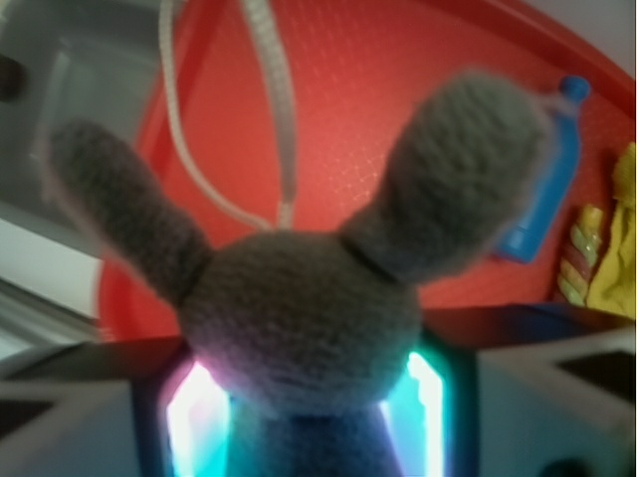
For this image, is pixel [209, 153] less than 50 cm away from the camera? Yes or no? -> yes
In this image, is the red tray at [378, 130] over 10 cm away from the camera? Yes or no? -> yes
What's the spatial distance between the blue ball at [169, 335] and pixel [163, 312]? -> The camera can't see the blue ball from here.
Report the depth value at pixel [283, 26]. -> 18.3 cm
